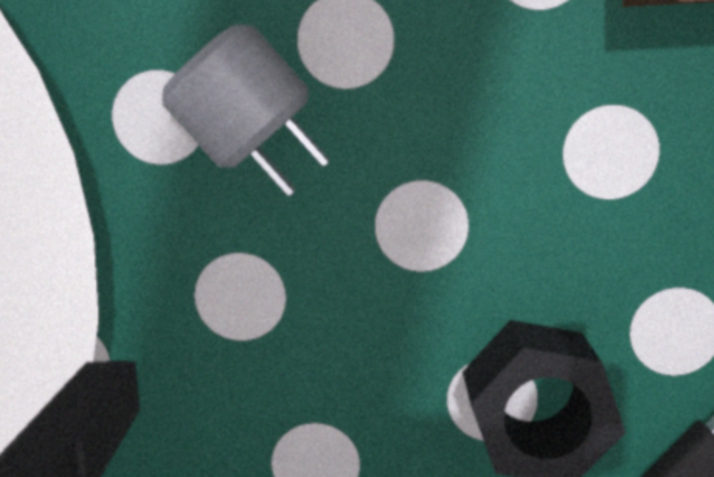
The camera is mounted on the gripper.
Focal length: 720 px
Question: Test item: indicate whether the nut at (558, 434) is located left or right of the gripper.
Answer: right

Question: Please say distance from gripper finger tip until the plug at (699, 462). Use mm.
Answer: 136 millimetres

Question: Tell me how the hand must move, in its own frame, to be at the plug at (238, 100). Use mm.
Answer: left 47 millimetres, up 40 millimetres and forward 67 millimetres

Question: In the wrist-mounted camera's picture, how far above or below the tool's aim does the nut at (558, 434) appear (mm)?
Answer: down 62 millimetres

